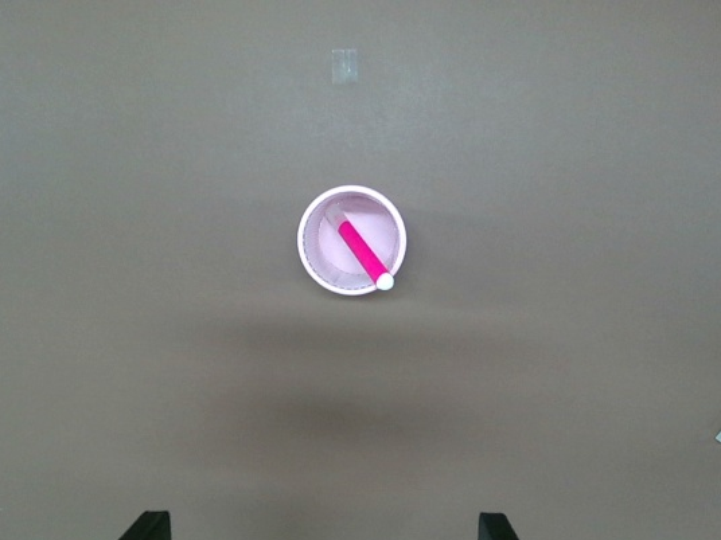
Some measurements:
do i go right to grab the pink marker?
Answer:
yes
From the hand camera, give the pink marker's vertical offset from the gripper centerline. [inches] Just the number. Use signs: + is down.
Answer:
-3.0
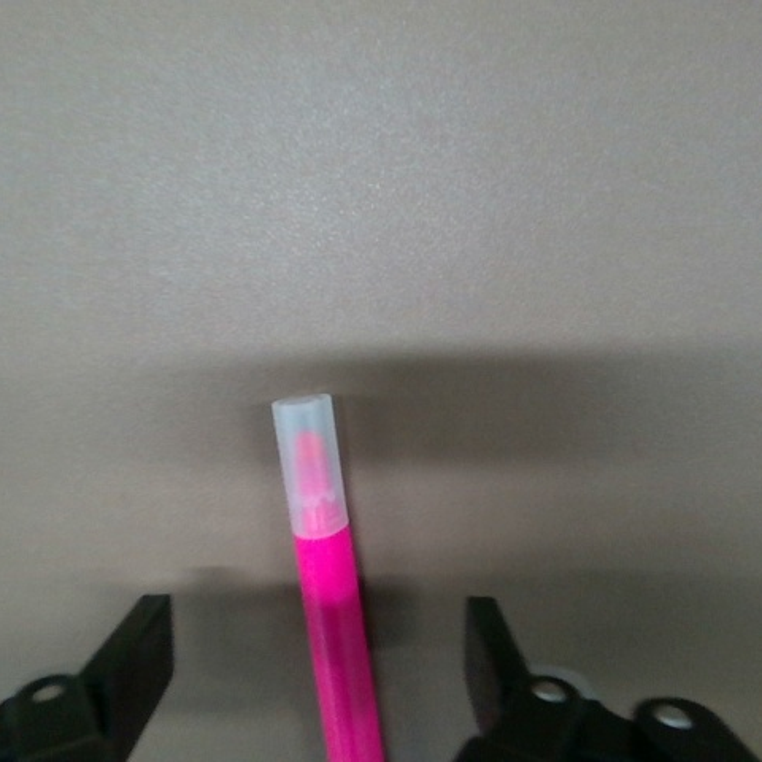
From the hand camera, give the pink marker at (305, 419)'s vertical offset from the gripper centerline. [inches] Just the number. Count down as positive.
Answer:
-2.1
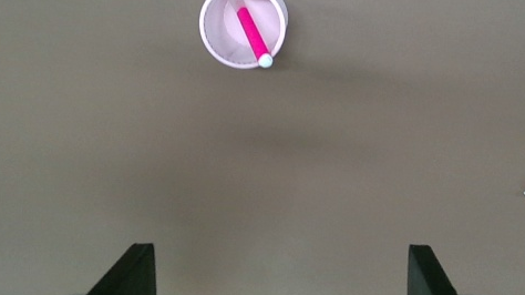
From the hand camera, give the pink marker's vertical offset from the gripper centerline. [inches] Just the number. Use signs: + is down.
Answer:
-3.1
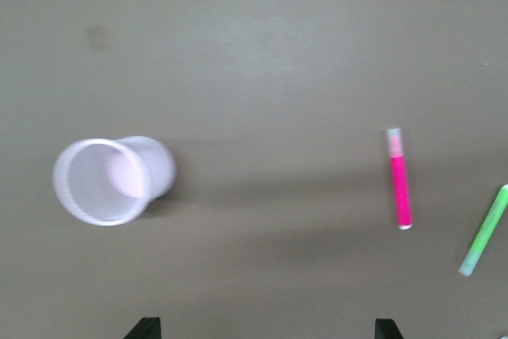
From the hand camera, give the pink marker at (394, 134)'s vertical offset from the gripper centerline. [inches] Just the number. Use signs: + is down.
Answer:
-4.1
